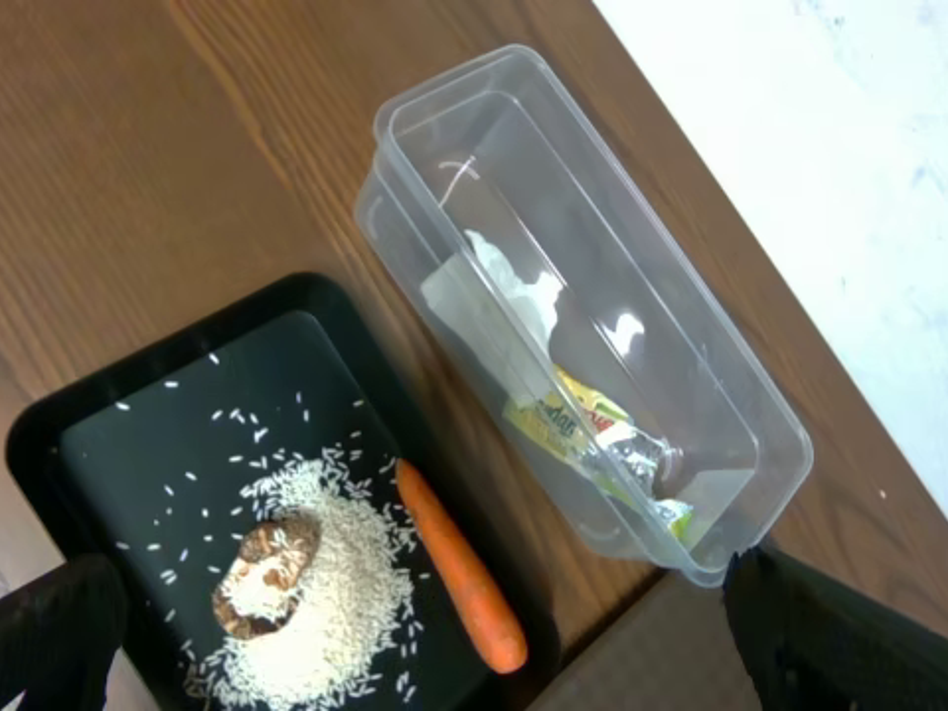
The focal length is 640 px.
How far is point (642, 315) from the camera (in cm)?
44.0
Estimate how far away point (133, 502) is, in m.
0.340
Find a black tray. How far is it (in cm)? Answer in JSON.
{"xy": [95, 453], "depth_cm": 34.0}
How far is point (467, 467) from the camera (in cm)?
41.7
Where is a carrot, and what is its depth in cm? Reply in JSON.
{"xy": [490, 623], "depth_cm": 36.6}
